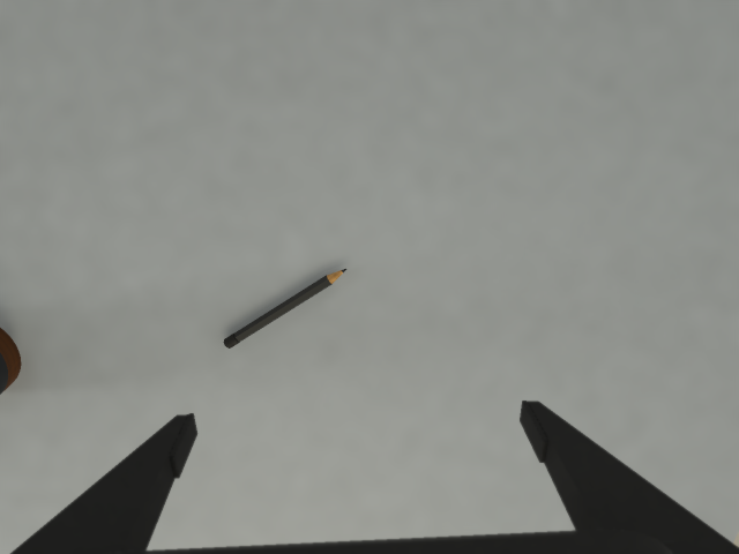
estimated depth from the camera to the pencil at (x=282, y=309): 340 millimetres
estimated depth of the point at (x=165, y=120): 294 millimetres
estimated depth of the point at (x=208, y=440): 389 millimetres
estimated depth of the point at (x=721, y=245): 348 millimetres
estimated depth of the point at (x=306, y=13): 276 millimetres
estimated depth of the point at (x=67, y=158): 300 millimetres
